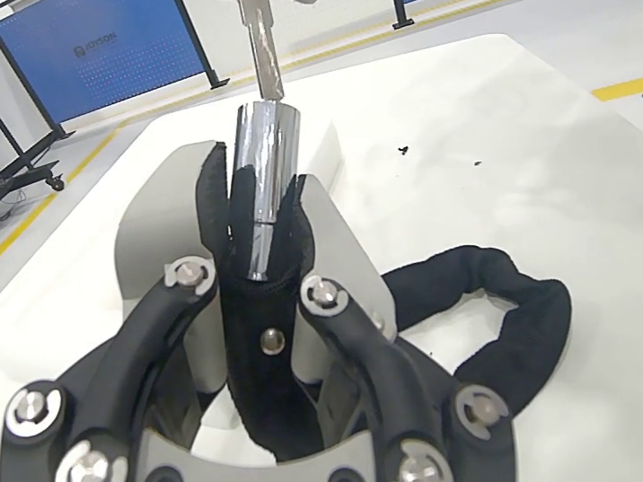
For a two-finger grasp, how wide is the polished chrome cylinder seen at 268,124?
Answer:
About 1.5 cm.
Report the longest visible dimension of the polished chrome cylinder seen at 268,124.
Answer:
About 5.1 cm.
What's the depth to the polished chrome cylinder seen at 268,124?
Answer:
About 12.3 cm.
